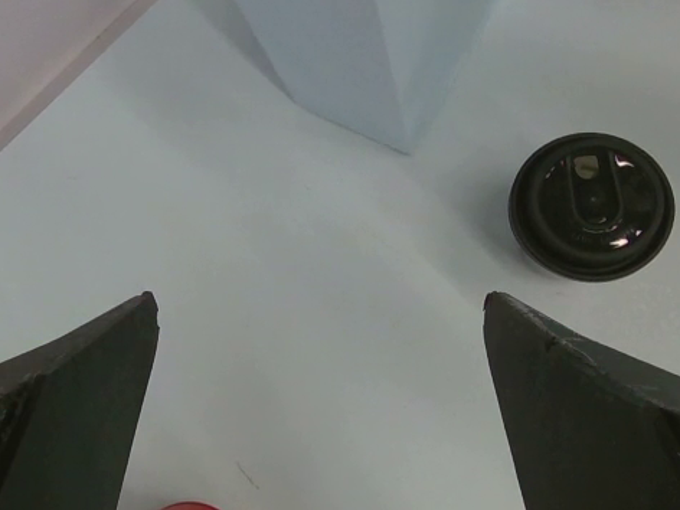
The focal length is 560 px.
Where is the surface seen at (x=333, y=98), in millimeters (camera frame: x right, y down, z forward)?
(-5, -118, 422)

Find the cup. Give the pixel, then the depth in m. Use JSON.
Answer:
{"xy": [592, 205], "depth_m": 0.324}

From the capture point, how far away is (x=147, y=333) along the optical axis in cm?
14.1

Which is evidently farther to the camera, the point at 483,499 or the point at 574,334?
the point at 483,499

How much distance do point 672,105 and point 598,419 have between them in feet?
1.376

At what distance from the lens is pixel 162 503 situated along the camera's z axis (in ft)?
1.433

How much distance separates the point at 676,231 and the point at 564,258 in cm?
14.2

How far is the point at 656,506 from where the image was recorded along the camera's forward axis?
75 mm

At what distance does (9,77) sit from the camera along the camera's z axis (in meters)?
0.512

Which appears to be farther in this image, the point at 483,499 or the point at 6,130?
the point at 6,130

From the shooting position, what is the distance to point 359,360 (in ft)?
1.415

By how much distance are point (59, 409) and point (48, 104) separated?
525 millimetres

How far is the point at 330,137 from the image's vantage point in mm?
471

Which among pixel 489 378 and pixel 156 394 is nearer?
pixel 489 378

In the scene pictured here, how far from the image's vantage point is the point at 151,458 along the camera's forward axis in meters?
0.445

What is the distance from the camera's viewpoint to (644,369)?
9.5 cm

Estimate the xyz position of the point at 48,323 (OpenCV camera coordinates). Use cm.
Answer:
(-25.5, 6.0, 48.4)

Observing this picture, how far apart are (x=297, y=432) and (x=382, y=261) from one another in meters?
0.146
